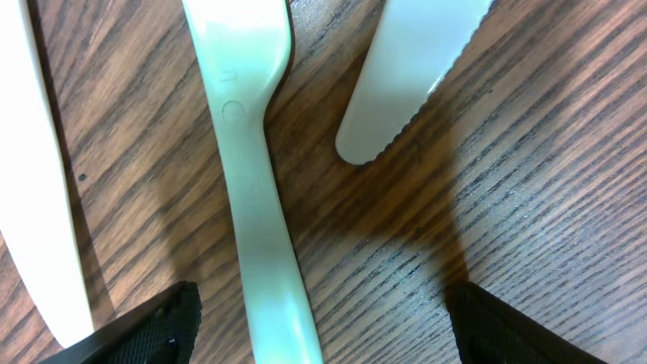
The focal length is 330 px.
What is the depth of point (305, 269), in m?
0.10
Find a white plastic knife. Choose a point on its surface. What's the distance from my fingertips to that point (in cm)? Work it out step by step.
Where the fingertips would meet: pixel (319, 301), depth: about 9.5 cm
White plastic knife: pixel (426, 28), depth: about 6.9 cm
Ahead = object depth - fingertip depth = 6.9 - 9.5 = -2.6 cm
Right of the fingertips: about 2.3 cm
Down from the fingertips: about -6.7 cm
Straight-line distance = sqrt(ahead^2 + right^2 + down^2) = sqrt((-2.6)^2 + 2.3^2 + (-6.7)^2) = 7.5 cm
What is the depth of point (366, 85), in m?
0.08
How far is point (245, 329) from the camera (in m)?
0.11
